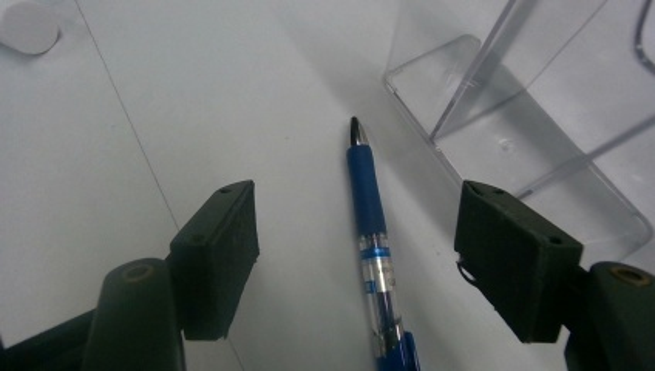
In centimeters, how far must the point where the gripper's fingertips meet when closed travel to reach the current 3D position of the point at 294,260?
4.1

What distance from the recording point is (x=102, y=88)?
0.548 ft

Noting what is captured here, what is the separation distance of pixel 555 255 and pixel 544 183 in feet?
0.31

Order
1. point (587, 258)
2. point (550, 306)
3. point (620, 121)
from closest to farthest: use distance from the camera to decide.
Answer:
1. point (550, 306)
2. point (587, 258)
3. point (620, 121)

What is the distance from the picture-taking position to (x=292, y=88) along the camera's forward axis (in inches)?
6.54

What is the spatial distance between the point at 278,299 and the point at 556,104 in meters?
0.16

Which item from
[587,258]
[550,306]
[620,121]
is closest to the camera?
[550,306]

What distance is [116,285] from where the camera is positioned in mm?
62

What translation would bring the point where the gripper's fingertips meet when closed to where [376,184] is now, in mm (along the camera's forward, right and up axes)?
(28, 12, 7)

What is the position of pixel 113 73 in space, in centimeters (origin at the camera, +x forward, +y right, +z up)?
(17.0, -10.9, 5.7)

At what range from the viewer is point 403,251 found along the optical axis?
13.8 cm

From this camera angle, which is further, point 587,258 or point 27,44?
point 27,44

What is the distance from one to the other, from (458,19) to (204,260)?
18.2 centimetres

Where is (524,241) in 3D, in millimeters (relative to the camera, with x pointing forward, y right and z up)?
(72, 43, -12)

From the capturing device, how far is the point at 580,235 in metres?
0.14

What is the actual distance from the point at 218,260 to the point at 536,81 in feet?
0.56

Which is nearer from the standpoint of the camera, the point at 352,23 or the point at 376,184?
the point at 376,184

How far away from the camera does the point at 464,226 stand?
0.10 meters

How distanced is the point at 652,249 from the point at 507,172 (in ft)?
0.21

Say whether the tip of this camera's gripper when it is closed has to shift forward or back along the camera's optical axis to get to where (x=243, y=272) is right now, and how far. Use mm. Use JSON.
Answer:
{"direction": "back", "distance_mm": 25}

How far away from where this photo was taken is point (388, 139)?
0.512 ft

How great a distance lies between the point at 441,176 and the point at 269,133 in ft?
0.27

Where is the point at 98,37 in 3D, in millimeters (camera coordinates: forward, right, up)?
(178, -123, 79)

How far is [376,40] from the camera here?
6.93 inches

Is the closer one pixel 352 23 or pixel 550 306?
pixel 550 306

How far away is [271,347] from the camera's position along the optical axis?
12.6 centimetres

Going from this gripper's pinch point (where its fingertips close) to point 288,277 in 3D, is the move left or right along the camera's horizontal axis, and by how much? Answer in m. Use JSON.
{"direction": "left", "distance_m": 0.024}
